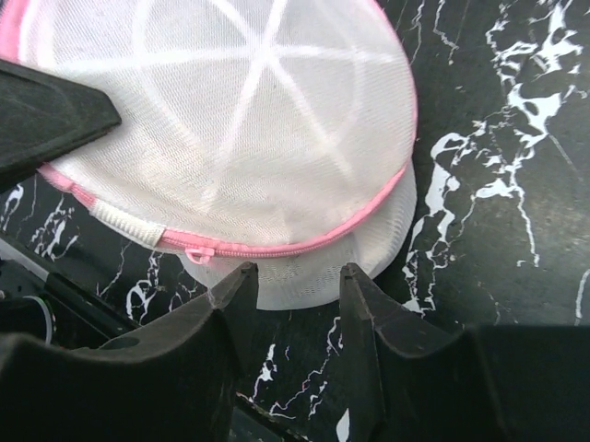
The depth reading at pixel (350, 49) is 0.169 meters.
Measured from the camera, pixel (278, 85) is 0.153 meters away.
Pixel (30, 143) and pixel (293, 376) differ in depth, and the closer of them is pixel (30, 143).
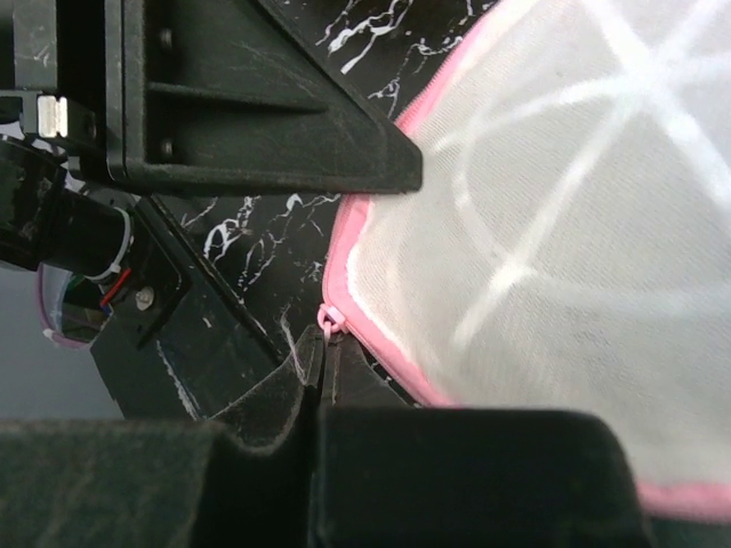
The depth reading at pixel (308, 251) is 0.314 meters.
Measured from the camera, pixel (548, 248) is 0.106 meters away.
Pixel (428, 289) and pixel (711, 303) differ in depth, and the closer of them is pixel (711, 303).
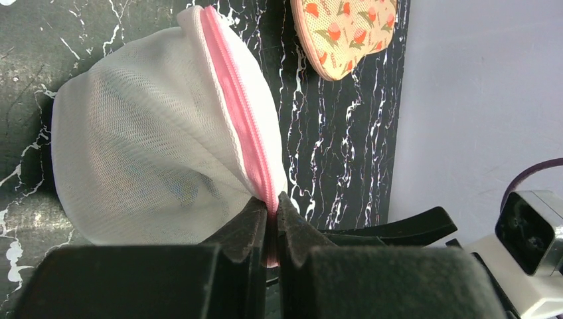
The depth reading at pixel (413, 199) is 0.728 meters.
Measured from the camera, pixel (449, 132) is 0.674 meters away.
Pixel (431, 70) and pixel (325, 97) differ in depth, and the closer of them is pixel (325, 97).
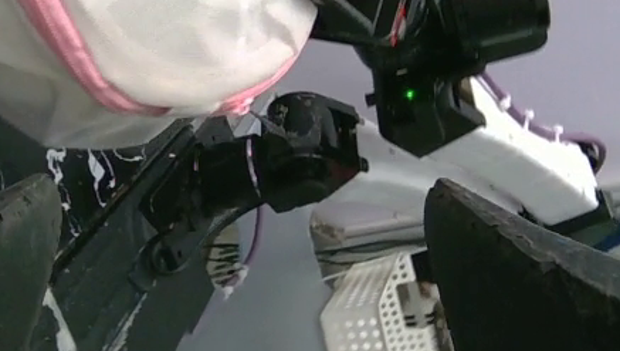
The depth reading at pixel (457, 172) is 0.534 meters.
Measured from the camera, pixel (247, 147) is 0.518 meters away.
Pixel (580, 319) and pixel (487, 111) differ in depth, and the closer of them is pixel (580, 319).
